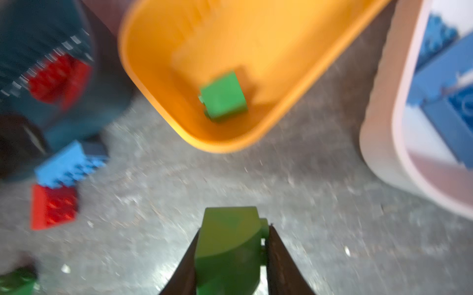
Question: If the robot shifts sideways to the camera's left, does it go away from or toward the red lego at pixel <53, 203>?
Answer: Toward

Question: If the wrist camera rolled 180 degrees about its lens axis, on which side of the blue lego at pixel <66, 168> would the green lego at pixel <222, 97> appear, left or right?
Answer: Left

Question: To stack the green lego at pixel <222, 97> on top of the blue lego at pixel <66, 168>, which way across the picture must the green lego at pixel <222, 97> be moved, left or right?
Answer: Left

